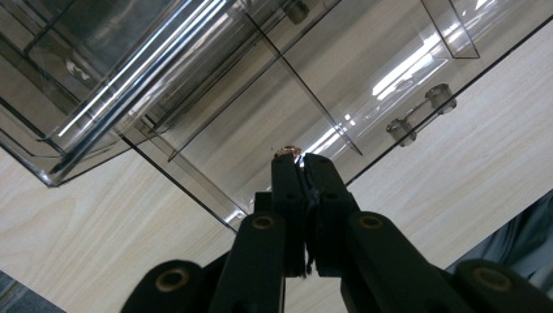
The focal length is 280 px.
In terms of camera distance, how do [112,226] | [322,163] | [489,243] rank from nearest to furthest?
1. [322,163]
2. [112,226]
3. [489,243]

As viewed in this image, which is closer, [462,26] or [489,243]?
[462,26]

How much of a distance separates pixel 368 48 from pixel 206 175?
13.1 centimetres

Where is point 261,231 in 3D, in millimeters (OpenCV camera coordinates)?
(-4, 18, 69)

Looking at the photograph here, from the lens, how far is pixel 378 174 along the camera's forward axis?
197mm

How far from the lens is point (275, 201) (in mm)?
79

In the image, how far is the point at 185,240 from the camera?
0.656 feet

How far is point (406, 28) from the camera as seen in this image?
0.567 feet

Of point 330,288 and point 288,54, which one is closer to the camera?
point 288,54

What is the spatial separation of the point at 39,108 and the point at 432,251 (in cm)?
24.9

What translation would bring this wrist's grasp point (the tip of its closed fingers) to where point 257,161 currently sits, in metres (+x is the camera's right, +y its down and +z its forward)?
(-0.022, -0.005, 0.075)

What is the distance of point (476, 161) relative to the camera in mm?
199

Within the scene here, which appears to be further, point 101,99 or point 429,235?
point 429,235

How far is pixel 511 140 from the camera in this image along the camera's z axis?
19.7 centimetres

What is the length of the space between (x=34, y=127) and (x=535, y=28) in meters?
0.262

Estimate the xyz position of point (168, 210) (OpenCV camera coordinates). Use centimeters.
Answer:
(-7.4, 3.7, 19.3)

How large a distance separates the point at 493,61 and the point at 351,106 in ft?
0.317

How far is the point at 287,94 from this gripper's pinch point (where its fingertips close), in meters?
0.079

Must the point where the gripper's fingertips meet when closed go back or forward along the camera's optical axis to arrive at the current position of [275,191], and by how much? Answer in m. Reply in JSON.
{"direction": "back", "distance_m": 0.029}

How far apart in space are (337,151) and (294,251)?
0.393 feet

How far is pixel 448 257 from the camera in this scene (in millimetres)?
220

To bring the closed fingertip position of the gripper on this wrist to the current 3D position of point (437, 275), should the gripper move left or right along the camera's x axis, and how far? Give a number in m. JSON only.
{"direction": "right", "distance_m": 0.021}

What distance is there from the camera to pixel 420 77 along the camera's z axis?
0.595ft

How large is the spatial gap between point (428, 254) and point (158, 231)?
0.202 m

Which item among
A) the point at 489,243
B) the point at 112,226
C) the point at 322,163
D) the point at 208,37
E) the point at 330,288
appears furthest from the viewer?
the point at 489,243

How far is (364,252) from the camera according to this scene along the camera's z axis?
6.1cm

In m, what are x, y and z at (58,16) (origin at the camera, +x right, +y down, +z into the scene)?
(-0.121, -0.078, 0.156)
